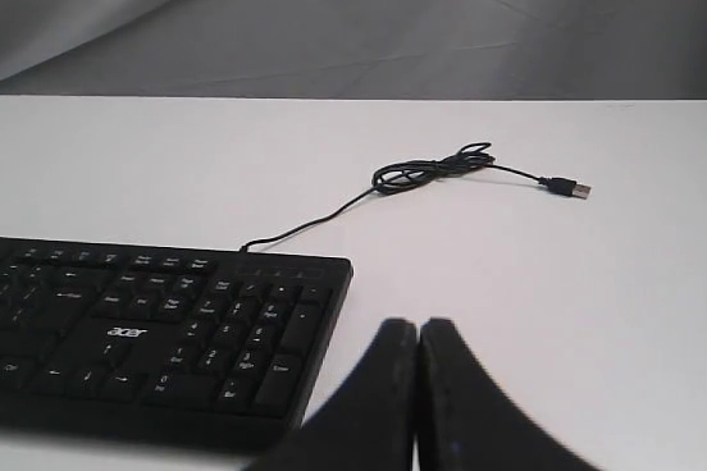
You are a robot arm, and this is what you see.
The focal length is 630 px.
Q1. Where does the keyboard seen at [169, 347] sit, left or right, with respect to the gripper?
A1. left

Q2. After going 30 cm forward, am I still short of the keyboard?
A2. no

